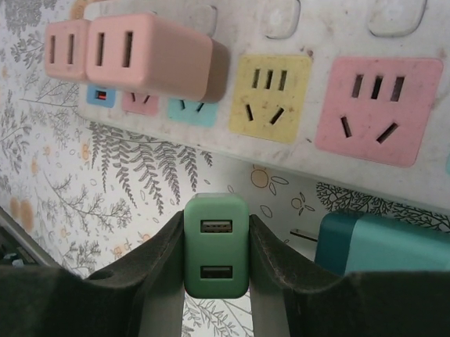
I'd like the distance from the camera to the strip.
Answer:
Close to 11.0 cm.
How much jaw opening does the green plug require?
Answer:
Approximately 2.5 cm.
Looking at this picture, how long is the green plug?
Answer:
4.1 cm.
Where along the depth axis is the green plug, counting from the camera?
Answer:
Depth: 11.9 cm.
